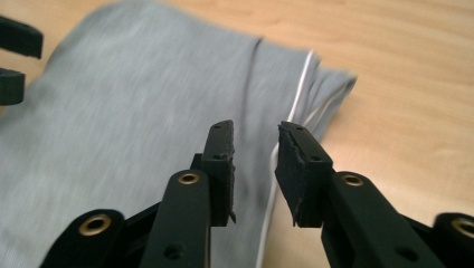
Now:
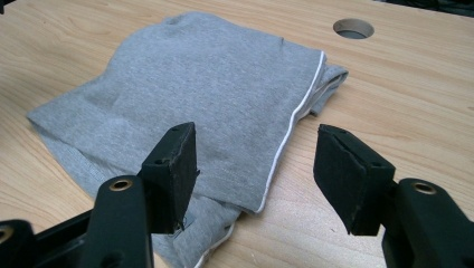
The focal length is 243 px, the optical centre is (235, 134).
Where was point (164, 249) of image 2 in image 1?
hidden
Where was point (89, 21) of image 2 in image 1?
out of view
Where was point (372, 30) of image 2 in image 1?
out of view
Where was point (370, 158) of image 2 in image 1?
on the gripper
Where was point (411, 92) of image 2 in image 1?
out of view
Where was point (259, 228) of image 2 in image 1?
hidden
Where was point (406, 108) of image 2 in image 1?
out of view
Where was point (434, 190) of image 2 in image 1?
on the gripper
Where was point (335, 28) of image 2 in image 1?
out of view
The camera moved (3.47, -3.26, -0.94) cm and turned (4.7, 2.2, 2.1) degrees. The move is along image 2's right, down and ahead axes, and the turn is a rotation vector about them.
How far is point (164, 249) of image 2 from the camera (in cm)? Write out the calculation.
Same point in image 1: hidden, so can't triangulate
Estimated depth ≈ 16.3 cm
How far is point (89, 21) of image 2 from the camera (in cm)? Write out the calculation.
Same point in image 1: out of view, so can't triangulate
Estimated depth ≈ 36.6 cm
